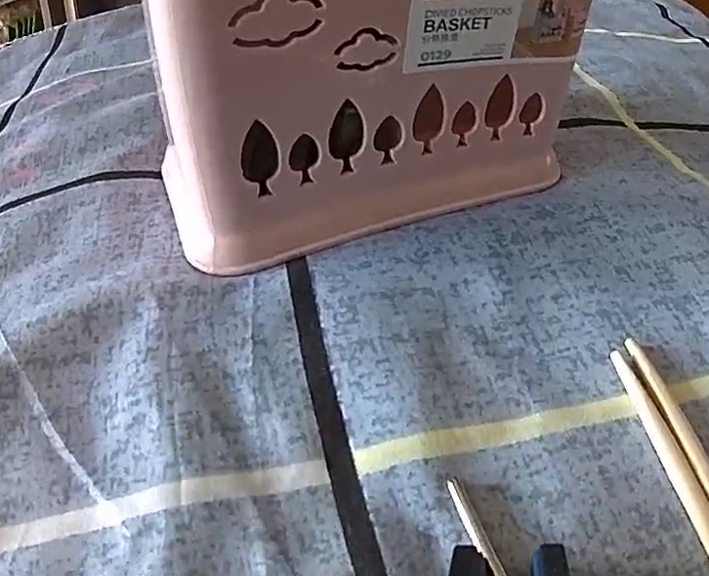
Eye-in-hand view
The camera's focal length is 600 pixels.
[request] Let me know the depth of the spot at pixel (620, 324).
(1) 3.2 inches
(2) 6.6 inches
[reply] (2) 6.6 inches
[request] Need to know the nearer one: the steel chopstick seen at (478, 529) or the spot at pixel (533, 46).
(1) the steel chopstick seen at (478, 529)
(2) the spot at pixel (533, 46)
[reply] (1) the steel chopstick seen at (478, 529)
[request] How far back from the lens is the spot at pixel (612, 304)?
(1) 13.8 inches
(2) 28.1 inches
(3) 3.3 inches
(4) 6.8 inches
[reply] (4) 6.8 inches
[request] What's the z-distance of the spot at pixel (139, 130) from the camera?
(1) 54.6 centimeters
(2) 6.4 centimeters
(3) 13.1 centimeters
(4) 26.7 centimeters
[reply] (4) 26.7 centimeters
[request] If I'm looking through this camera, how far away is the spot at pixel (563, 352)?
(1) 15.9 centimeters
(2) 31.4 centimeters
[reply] (1) 15.9 centimeters
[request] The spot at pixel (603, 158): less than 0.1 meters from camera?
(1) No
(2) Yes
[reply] (1) No
